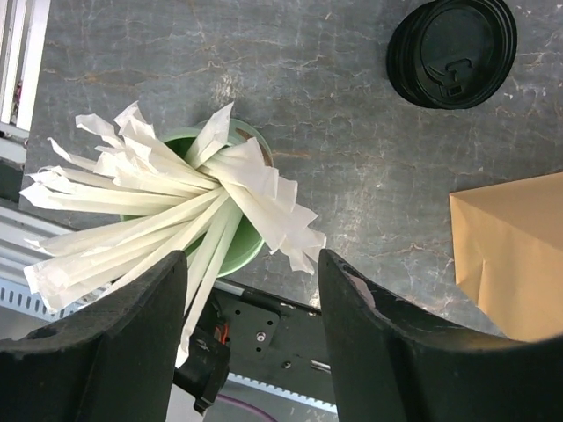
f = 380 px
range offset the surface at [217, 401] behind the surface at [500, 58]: 15.6 centimetres.
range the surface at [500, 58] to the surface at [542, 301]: 20.0 centimetres.
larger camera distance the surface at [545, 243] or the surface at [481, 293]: The surface at [481, 293].
